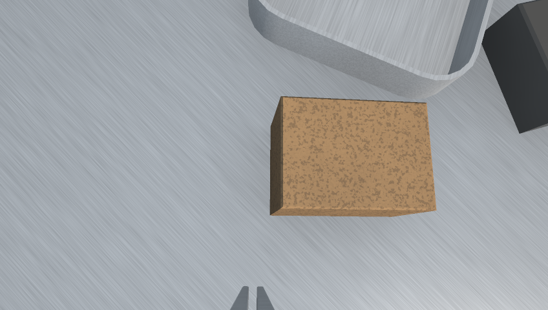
How far away does the block seen at (x=521, y=62) sit from the point where this was shot? Roughly is fine. Tell me briefly.
Estimated at 194 mm.
If you stretched a string from the box seen at (x=350, y=158) straight to the point at (x=140, y=22), how long would it be? Roughly is fine. Tell me briefly.
Around 134 mm.
Of the point at (x=528, y=227) and the box seen at (x=350, y=158), which lies nearer to the camera? Tell me briefly.
The nearer one is the box seen at (x=350, y=158).
